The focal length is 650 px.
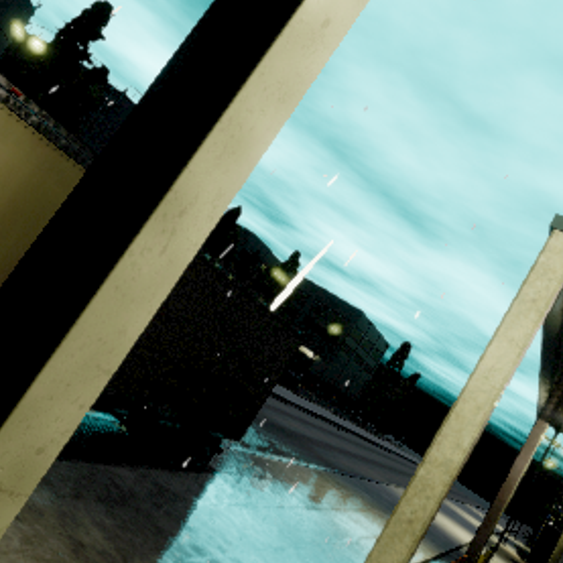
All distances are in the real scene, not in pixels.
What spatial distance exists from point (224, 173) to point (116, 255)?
243 mm

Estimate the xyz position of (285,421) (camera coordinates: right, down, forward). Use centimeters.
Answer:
(17, 784, 3946)

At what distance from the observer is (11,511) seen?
3.71ft

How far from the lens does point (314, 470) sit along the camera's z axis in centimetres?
2566

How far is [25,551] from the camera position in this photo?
6795 millimetres

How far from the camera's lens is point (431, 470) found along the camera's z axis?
5.18 metres

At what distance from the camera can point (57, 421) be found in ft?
3.65

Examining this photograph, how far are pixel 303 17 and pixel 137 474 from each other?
1111cm

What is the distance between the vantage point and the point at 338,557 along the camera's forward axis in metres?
15.2

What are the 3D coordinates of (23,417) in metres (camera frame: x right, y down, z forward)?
(-0.40, 0.20, 1.04)

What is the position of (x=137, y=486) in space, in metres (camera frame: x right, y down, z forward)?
(-2.29, 3.13, 10.76)

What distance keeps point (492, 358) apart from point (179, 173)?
15.2 feet

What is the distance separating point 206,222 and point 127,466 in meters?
10.9

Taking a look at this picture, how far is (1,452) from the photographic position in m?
1.03

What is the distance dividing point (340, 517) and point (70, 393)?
20.1 metres

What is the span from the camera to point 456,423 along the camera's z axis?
17.1 feet

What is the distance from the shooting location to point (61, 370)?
105 cm
